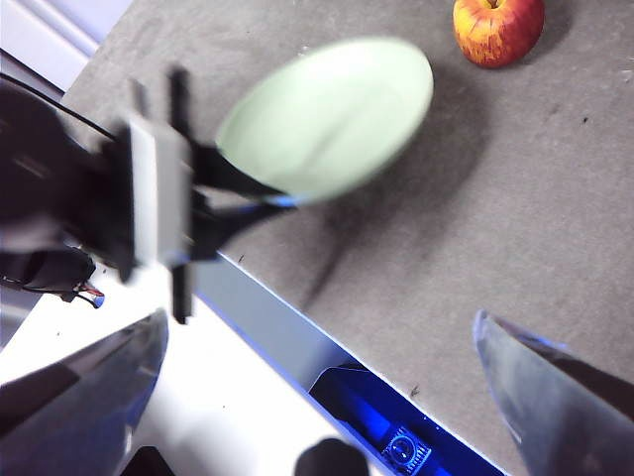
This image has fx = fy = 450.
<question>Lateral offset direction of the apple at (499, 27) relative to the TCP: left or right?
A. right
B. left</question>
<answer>A. right</answer>
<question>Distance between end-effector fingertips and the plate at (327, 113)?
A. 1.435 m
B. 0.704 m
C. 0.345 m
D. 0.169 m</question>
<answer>C. 0.345 m</answer>
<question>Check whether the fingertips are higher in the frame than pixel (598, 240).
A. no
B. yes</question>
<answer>A. no</answer>
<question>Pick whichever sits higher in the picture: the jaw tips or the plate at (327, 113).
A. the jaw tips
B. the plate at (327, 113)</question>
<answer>B. the plate at (327, 113)</answer>
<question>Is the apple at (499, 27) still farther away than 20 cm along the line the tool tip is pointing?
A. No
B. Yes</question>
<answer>B. Yes</answer>
